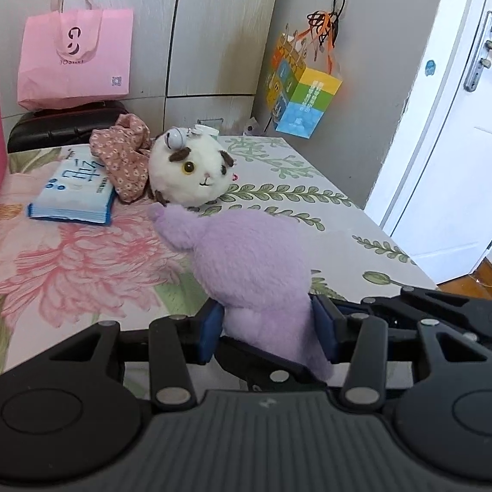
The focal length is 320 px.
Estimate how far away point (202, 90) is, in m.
1.04
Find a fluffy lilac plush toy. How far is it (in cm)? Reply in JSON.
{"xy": [251, 270], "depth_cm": 13.8}
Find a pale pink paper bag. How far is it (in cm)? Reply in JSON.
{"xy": [77, 54], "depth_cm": 64.1}
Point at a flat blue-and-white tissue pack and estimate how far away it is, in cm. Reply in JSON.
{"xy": [74, 194], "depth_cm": 24.8}
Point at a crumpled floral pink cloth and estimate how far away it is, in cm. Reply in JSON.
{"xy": [124, 156], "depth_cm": 27.1}
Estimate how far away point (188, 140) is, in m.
0.27
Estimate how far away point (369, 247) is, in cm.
31.6
